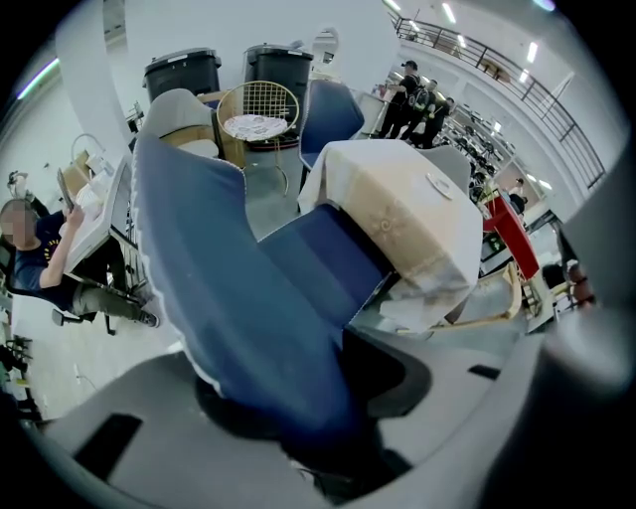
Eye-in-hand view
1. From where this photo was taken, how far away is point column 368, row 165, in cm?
Maybe 39.0 cm.
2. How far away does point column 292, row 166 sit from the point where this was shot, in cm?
Roughly 132.4 cm from the viewpoint.
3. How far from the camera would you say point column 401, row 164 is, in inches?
17.9 in, roughly.
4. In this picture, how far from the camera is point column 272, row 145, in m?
I'd say 1.319 m.
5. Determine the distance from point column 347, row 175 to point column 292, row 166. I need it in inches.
That's roughly 44.6 in.
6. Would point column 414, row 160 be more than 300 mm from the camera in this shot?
yes
